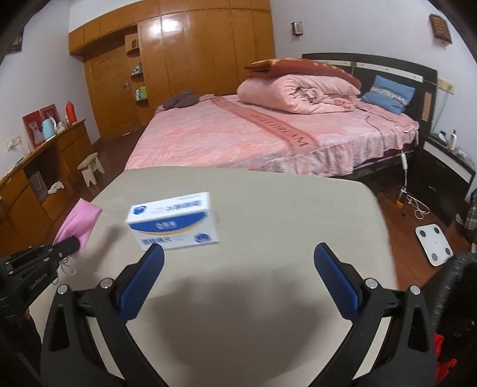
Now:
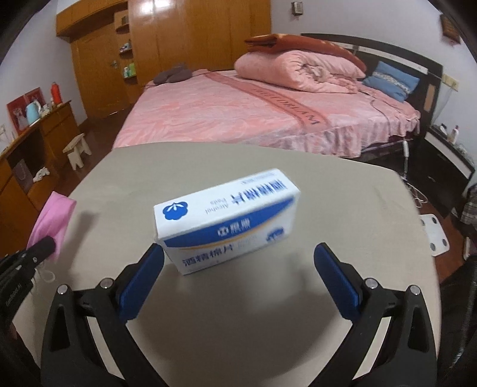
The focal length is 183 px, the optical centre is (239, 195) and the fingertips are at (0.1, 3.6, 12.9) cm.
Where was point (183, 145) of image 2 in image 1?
[183, 169]
